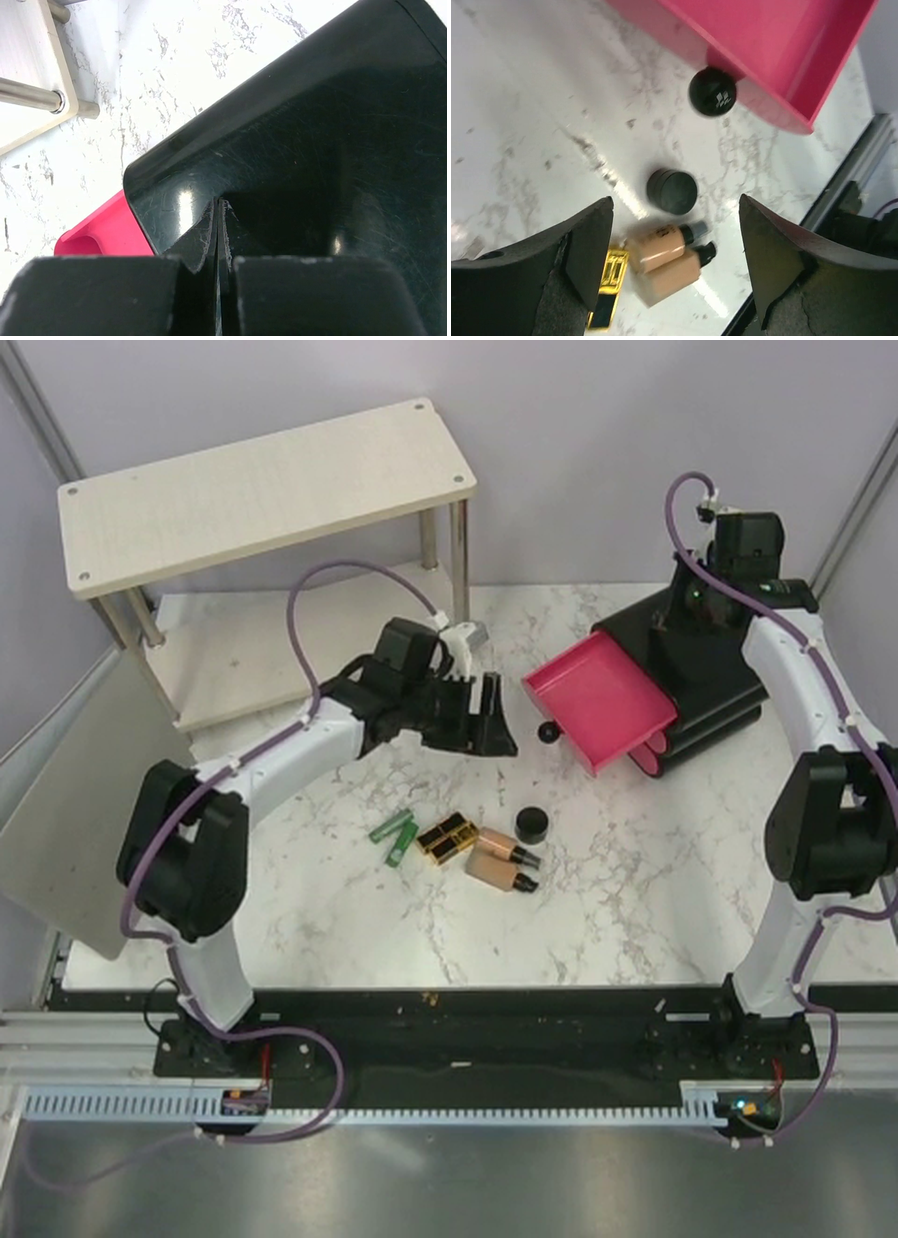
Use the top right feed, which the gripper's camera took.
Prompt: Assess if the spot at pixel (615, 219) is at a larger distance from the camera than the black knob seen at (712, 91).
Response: Yes

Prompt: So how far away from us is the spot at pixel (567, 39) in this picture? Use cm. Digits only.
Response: 23.2

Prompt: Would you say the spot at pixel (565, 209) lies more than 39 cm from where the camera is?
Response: No

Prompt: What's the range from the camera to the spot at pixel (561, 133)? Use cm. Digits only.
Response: 23.7

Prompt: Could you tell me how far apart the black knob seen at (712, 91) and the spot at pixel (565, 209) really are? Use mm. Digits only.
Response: 168

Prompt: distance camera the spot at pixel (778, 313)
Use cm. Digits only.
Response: 9.4

